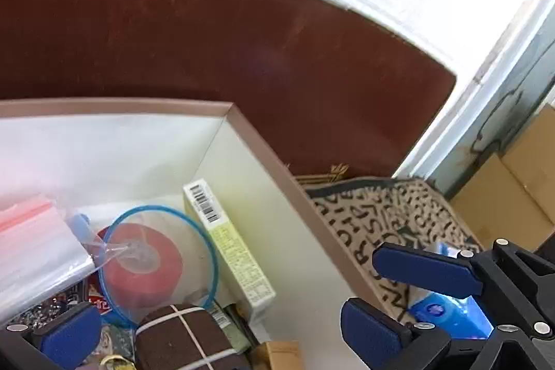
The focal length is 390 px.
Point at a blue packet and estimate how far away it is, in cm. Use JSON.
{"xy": [448, 309], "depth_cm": 39.4}
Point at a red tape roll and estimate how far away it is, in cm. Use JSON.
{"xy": [144, 269], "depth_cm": 28.3}
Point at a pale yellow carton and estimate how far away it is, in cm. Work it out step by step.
Position in the image: (231, 249)
Edges: (192, 182), (263, 311)
Apparent size = sqrt((263 - 192)^2 + (311 - 182)^2) = 147 px
Real size: about 12.0 cm
Depth = focal length * real size / apparent size = 390 * 12.0 / 147 = 31.8 cm
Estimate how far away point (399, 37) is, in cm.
38.4
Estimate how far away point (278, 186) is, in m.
0.302
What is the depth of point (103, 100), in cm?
26.0
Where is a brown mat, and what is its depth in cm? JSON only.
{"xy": [367, 213], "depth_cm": 52.7}
